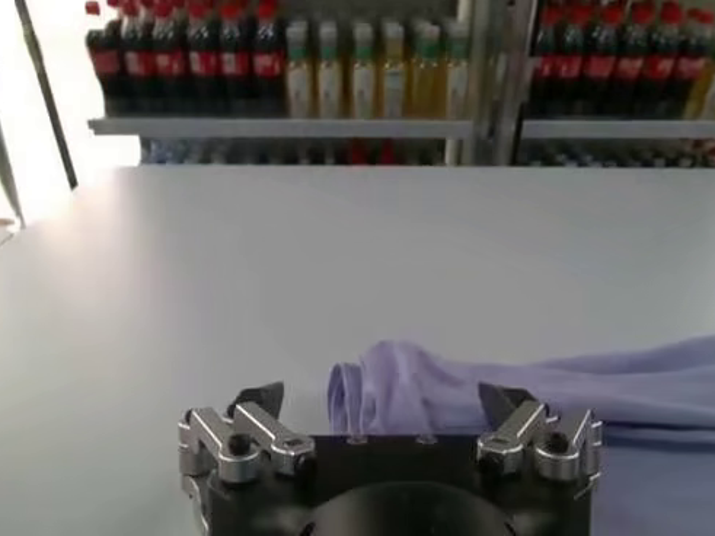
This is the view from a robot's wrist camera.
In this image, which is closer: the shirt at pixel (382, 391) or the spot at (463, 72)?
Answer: shirt at pixel (382, 391)
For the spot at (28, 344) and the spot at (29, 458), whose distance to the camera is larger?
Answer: spot at (28, 344)
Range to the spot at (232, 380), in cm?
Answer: 30.9
